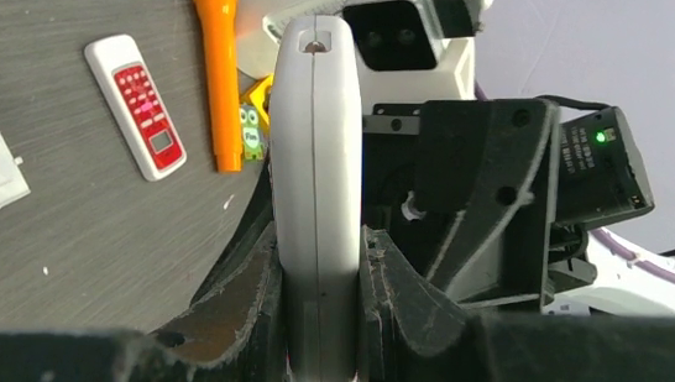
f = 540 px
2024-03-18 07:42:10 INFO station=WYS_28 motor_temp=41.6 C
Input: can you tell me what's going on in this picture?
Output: a dark gripper is holding a long white object upright in the middle of the view. behind it on a grey table there's a white remote with a red button panel, an orange stick-shaped thing and a small green piece with a cartoon face. black and white equipment fills the right side.
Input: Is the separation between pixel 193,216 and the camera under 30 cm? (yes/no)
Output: no
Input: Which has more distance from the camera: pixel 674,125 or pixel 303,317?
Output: pixel 674,125
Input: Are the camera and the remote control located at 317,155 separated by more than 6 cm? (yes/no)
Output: yes
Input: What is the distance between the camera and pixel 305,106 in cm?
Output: 9.5 cm
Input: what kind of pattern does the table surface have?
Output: it's grey with fine streaks that look like wood grain.
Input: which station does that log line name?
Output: the log line names station WYS_28.
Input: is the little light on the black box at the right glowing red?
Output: no, that little light is glowing green.
